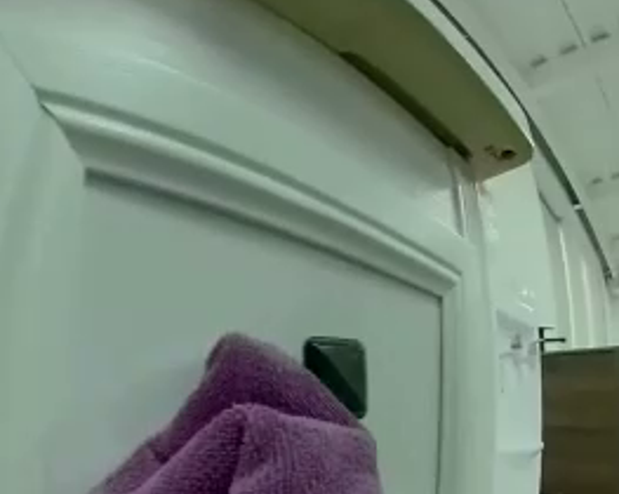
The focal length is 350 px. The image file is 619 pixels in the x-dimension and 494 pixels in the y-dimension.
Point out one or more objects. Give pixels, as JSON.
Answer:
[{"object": "knob", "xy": [340, 372]}]

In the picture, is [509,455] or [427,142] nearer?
[427,142]

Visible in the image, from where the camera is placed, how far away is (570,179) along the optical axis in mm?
3260

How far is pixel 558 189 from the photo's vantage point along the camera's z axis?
3415mm

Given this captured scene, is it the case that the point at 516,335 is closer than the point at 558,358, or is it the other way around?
the point at 516,335

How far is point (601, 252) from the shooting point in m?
4.425

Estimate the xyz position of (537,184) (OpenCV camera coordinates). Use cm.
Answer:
(209.7, -69.5, 321.2)

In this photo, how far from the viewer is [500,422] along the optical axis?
2.010ft

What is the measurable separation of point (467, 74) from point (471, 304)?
15.7 cm

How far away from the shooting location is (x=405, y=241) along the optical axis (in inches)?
7.71

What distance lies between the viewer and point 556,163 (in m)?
3.188

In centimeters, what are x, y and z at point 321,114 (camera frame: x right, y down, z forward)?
(0.7, -7.2, 20.1)

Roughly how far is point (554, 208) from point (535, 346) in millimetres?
3450

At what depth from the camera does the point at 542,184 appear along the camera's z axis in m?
3.242

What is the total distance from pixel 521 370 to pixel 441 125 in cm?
66.5

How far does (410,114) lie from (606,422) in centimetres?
137.2

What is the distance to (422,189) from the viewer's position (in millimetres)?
251

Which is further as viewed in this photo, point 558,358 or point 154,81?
point 558,358
